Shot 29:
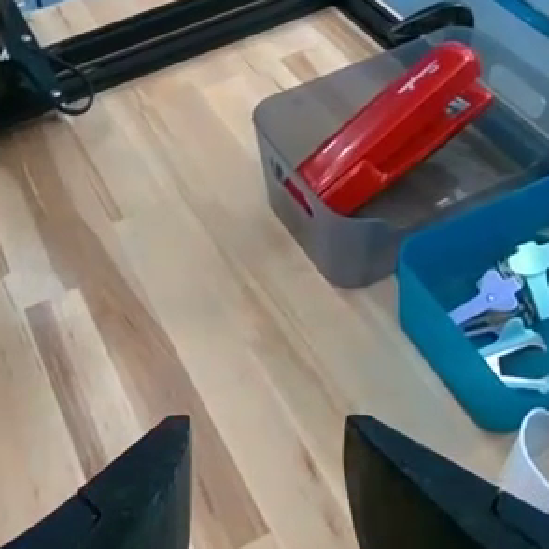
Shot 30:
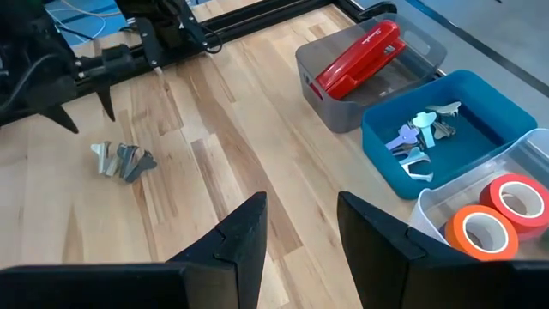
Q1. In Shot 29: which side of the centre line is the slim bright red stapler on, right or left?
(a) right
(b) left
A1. a

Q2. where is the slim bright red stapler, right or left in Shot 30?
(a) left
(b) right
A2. b

